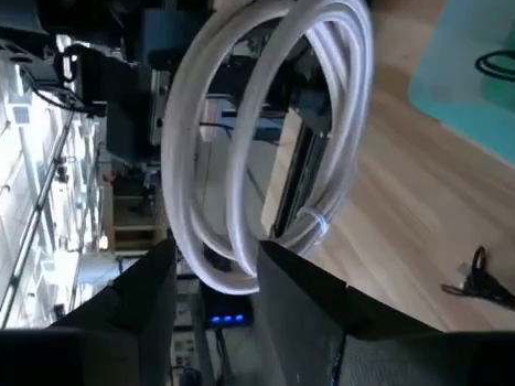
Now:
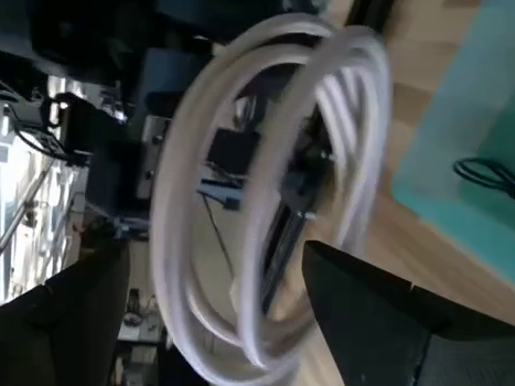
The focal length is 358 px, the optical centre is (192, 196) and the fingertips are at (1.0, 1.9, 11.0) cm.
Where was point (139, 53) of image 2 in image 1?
[138, 13]
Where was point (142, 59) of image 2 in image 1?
[141, 19]
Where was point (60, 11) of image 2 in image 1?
out of view
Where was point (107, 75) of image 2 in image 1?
[111, 35]
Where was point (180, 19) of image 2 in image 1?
out of view
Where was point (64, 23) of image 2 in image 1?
out of view
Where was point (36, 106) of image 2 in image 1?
[50, 63]
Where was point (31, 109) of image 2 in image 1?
[45, 67]
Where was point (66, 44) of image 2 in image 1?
[71, 15]
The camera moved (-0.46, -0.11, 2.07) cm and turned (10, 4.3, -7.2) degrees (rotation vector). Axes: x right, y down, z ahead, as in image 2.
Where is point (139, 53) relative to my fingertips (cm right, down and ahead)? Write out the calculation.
Match in image 1: (138, 13)
Lens distortion: too large to triangulate
Depth by eye ≈ 17.9 cm
Right of the camera = (x - centre x) × depth / focal length = (139 - 192) × 17.9 / 358 = -2.6 cm
Down from the camera = (y - centre y) × depth / focal length = (53 - 196) × 17.9 / 358 = -7.1 cm
From the fingertips = (right, down, depth) - fingertips = (-2.6, -7.1, 17.9) - (1.0, 1.9, 11.0) = (-3.6, -9.0, 6.9) cm
Between the fingers? no
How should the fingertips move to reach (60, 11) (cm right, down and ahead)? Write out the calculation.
Match in image 1: out of view, so can't triangulate
Depth by eye ≈ 16.5 cm
Right of the camera = (x - centre x) × depth / focal length = (60 - 192) × 16.5 / 358 = -6.1 cm
Down from the camera = (y - centre y) × depth / focal length = (11 - 196) × 16.5 / 358 = -8.5 cm
From the fingertips = (right, down, depth) - fingertips = (-6.1, -8.5, 16.5) - (1.0, 1.9, 11.0) = (-7.1, -10.4, 5.5) cm
Between the fingers? no
